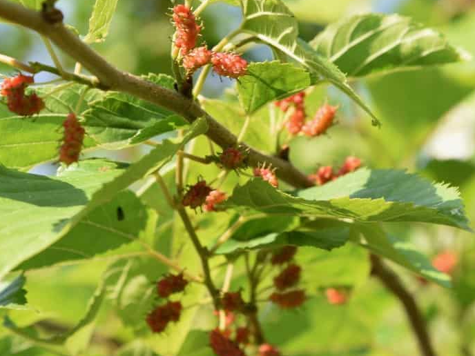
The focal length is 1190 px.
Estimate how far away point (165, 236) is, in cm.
55.7
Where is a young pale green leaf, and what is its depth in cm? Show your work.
Position in the image: (361, 199)
Opposite edges: (230, 198), (460, 201)
Size in the image = sqrt((460 - 230)^2 + (201 - 198)^2) = 230 px
Physical size ≈ 9.0 cm
Distance from the camera = focal length * physical size / size in the image = 1190 * 9.0 / 230 = 46.6 cm
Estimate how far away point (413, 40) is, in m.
0.534
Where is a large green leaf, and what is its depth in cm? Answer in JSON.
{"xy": [46, 203], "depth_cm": 42.9}
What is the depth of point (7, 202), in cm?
43.0
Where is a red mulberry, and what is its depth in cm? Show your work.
Position in the image: (71, 140)
Opposite edges: (68, 164), (73, 113)
Size in the image = sqrt((73 - 68)^2 + (164 - 113)^2) = 51 px
Physical size ≈ 2.0 cm
Distance from the camera = focal length * physical size / size in the image = 1190 * 2.0 / 51 = 46.7 cm
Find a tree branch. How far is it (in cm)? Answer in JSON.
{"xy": [59, 38], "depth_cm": 42.3}
